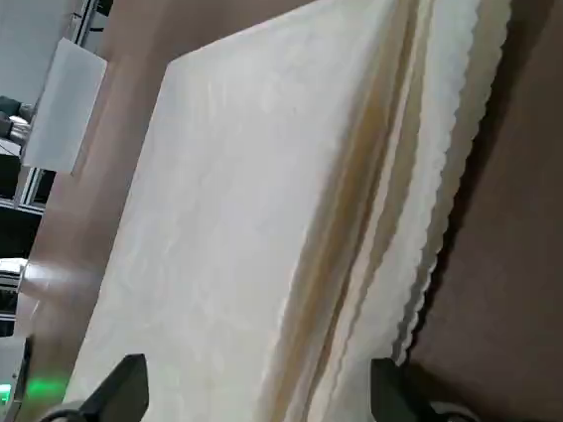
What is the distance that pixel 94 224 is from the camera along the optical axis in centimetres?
60.2

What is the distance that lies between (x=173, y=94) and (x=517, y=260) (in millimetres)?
361

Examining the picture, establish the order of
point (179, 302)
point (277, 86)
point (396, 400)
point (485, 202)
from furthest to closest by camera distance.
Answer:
1. point (179, 302)
2. point (277, 86)
3. point (485, 202)
4. point (396, 400)

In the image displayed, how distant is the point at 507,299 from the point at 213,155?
218 mm

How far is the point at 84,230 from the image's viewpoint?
655 mm

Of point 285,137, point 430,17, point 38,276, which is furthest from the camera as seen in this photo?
point 38,276

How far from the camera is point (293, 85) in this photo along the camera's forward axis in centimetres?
21.6

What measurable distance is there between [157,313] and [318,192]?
0.19 m

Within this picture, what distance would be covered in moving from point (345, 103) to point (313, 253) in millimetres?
67

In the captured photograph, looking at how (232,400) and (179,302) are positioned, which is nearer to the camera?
(232,400)

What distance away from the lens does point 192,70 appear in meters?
0.37

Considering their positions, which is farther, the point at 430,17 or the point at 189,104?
the point at 189,104

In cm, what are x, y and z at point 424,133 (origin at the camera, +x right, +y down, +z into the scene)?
(5.3, -2.9, 14.2)

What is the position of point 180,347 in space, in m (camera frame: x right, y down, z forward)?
(-0.068, 0.091, 0.255)

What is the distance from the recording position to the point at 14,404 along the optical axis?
733mm

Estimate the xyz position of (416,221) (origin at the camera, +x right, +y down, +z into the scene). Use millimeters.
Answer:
(49, 4, 139)

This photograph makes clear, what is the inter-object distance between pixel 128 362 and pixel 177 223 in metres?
0.19

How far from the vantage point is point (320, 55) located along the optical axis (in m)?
0.20

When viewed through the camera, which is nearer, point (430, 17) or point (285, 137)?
point (430, 17)

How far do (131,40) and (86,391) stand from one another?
0.66 metres

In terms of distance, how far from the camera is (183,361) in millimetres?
247

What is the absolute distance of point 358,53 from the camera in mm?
168

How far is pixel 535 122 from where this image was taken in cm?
12.2
